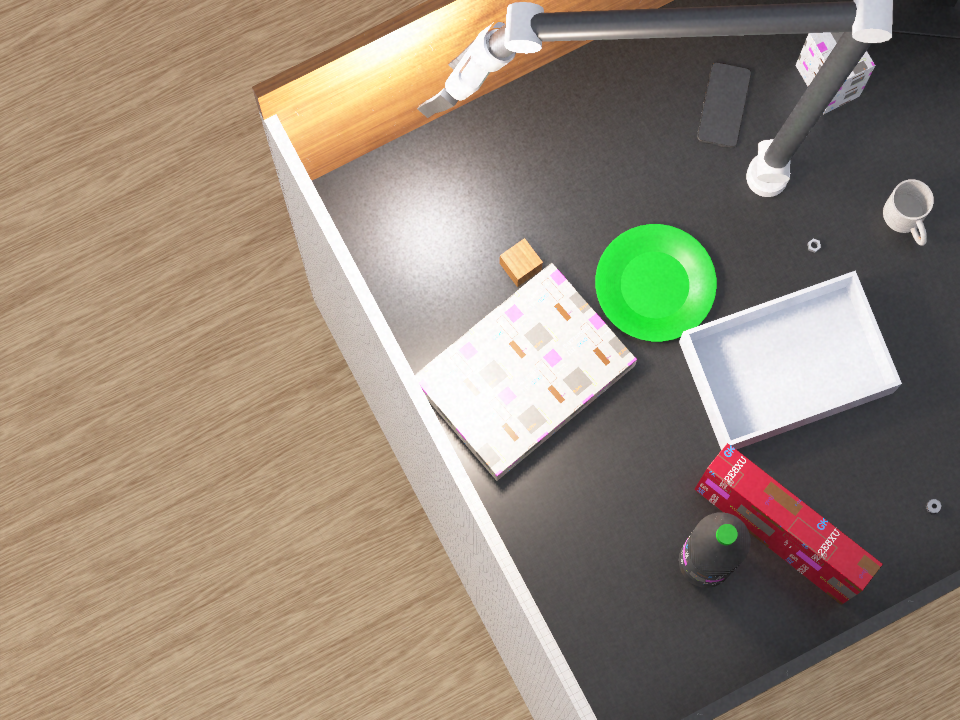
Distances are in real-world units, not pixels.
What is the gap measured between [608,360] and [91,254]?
1373mm

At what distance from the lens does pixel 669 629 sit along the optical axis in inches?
140.14

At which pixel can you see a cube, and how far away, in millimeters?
(521, 262), 3638 millimeters

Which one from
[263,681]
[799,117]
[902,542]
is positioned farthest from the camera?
[263,681]

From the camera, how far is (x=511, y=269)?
143.13 inches

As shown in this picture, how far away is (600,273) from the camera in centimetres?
366.7

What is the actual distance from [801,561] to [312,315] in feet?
4.481

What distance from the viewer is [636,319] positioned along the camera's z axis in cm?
366.1

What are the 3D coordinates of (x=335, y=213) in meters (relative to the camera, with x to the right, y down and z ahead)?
(-0.242, -0.245, 3.708)

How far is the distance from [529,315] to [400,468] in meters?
0.890

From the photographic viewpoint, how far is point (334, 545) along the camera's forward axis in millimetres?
4390

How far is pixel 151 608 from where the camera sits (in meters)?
4.362

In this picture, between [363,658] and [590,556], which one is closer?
[590,556]

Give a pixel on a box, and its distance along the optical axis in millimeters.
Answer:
[524, 371], 3597 millimeters

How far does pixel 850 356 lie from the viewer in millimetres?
3654

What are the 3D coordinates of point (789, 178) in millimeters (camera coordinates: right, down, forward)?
(506, -297, 3628)

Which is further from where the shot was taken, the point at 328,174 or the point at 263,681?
the point at 263,681

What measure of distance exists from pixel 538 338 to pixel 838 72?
71.8 centimetres

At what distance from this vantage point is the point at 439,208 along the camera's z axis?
371.0 cm
